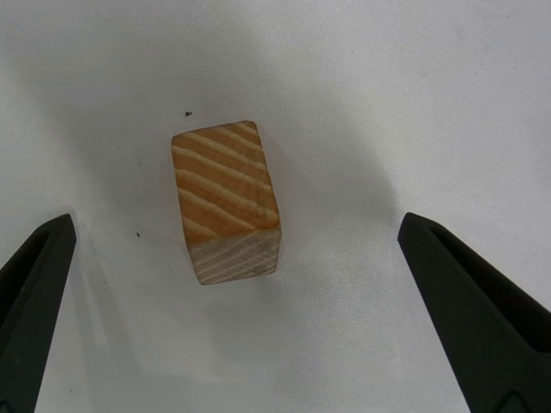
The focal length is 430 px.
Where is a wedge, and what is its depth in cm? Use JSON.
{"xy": [228, 201], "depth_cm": 11.3}
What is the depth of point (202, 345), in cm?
14.9
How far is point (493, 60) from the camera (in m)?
0.122
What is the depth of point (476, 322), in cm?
8.7
